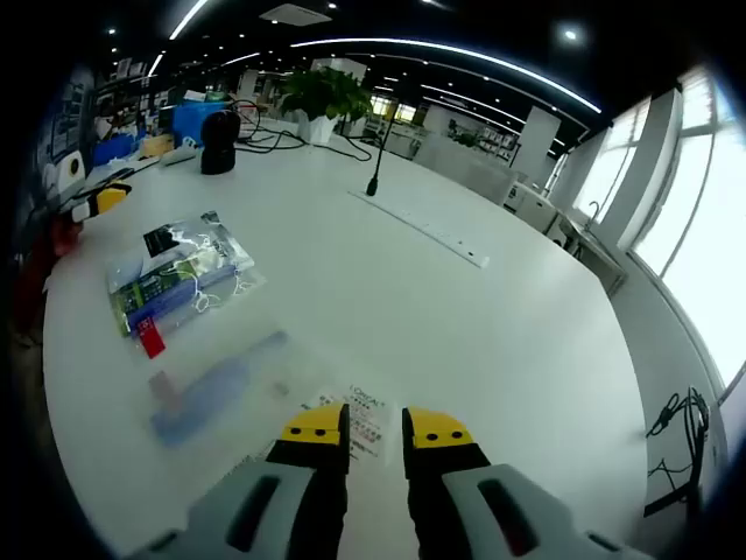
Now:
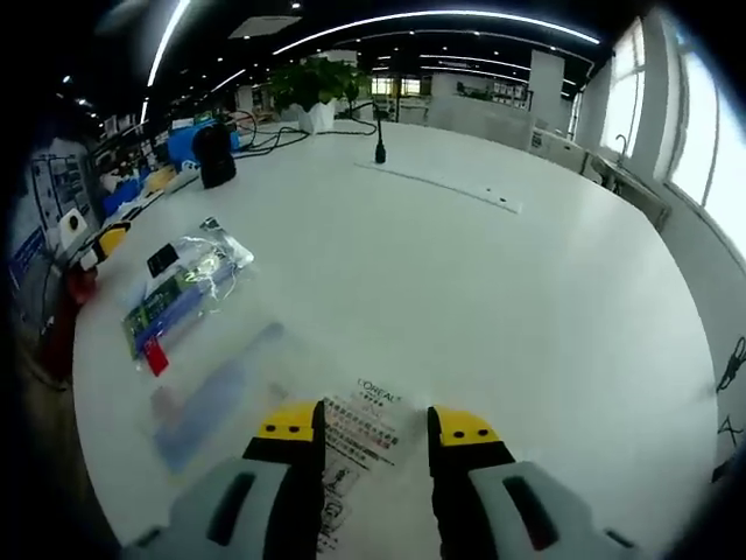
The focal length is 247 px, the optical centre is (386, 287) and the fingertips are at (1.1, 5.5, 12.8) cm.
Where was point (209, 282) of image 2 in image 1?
[210, 278]
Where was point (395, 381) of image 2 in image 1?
[381, 391]
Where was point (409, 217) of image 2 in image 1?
[391, 256]
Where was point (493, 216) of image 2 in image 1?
[461, 267]
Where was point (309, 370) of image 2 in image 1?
[309, 374]
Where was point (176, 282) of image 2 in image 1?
[175, 269]
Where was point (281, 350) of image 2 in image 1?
[284, 355]
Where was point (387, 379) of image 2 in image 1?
[374, 388]
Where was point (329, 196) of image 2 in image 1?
[323, 218]
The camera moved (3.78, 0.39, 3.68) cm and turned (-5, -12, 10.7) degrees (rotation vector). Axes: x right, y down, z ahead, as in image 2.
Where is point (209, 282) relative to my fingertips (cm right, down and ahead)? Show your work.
Match in image 1: (210, 278)
Lens distortion: too large to triangulate
Estimated depth ≈ 18.2 cm
Right of the camera ≈ -16.1 cm
Down from the camera ≈ -0.4 cm
From the fingertips = (right, down, depth) − fingertips = (-16.1, -0.4, 18.2) − (1.1, 5.5, 12.8) = (-17.2, -5.9, 5.4) cm
Between the fingers? no
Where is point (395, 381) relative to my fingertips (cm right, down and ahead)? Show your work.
Match in image 1: (381, 391)
Lens distortion: small
Without the rotation = (381, 391) rotated by (5, 12, -10.7) degrees = (450, 363)
Parallax in x = 450 − 395 = 55 px
Pixels from centre = 450 − 386 = 64 px
Depth = (focal length × move right − pixels from centre × move ahead) / parallax = (247 × 3.78 − 64 × 3.68) / 55 = (933.66 − 235.52) / 55 = 698.14 / 55 = 12.7 cm
Right of the camera ≈ 0.5 cm
Down from the camera ≈ 5.1 cm
From the fingertips = (right, down, depth) − fingertips = (0.5, 5.1, 12.7) − (1.1, 5.5, 12.8) = (-0.6, -0.4, -0.1) cm
Between the fingers? yes
